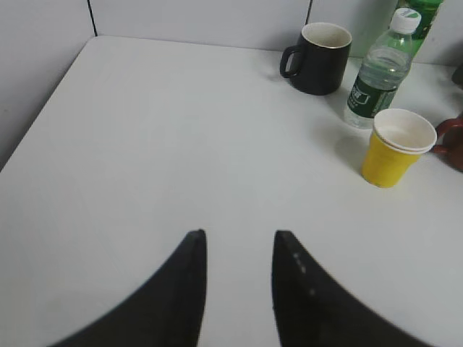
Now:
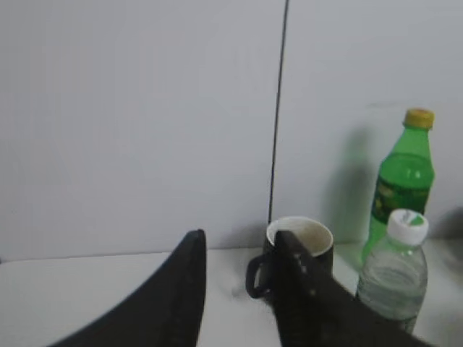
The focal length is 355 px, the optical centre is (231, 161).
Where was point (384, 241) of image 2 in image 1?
[385, 33]
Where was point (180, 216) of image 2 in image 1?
[232, 15]
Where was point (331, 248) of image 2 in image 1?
[348, 46]
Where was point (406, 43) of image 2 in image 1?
out of view
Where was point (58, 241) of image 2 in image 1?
[137, 23]
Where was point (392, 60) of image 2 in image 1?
out of view
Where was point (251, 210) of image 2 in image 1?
[290, 17]
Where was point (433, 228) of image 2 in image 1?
[439, 54]
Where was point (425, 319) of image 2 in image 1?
[404, 108]
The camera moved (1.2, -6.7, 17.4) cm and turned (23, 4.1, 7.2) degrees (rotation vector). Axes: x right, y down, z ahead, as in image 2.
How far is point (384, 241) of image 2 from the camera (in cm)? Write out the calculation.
Match in image 1: (385, 33)
Lens distortion: small
With the camera's turn undone = (385, 33) rotated by (-23, -4.1, -7.2) degrees = (340, 167)
Parallax in y = 167 - 241 = -74 px
Pixels from centre = 167 - 161 = 6 px
Depth = (focal length * move down - pixels from centre * move ahead) / parallax = (355 * (-6.7) - 6 * 17.4) / (-74) = (-2378.5 - 104.4) / (-74) = -2482.9 / (-74) = 33.6 cm
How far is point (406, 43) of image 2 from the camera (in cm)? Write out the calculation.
Match in image 1: out of view, so can't triangulate
Depth by eye ~ 44.6 cm
